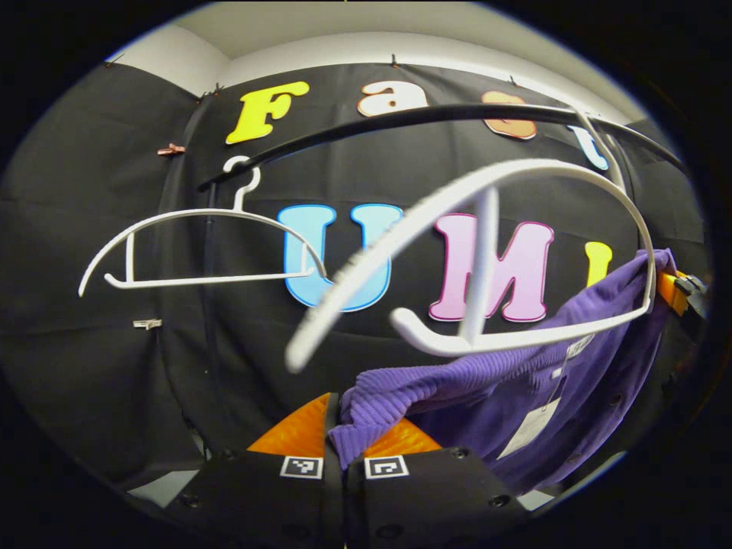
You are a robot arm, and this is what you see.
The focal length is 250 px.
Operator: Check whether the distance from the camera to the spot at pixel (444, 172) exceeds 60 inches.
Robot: nope
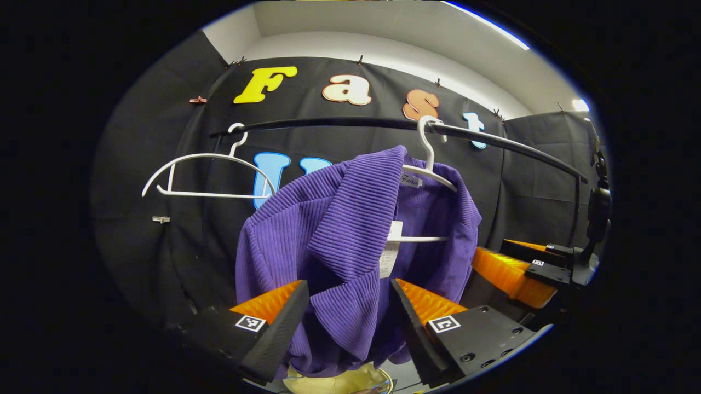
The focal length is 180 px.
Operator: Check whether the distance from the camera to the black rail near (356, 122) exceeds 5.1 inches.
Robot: yep
